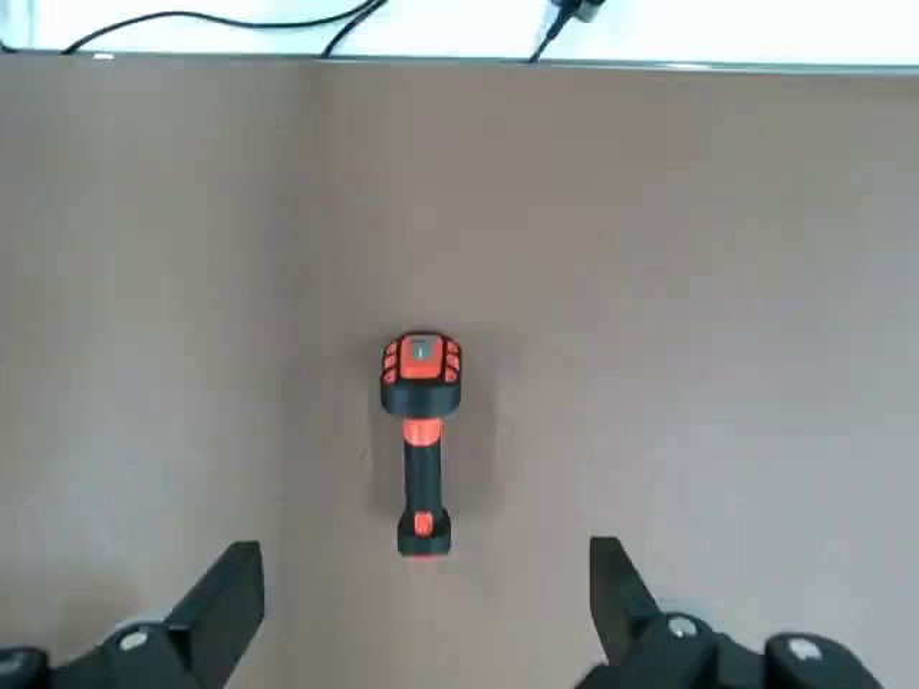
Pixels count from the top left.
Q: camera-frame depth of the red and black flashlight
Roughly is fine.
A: About 0.46 m from the camera.
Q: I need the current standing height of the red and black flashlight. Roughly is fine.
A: Its top is 0.09 m up.
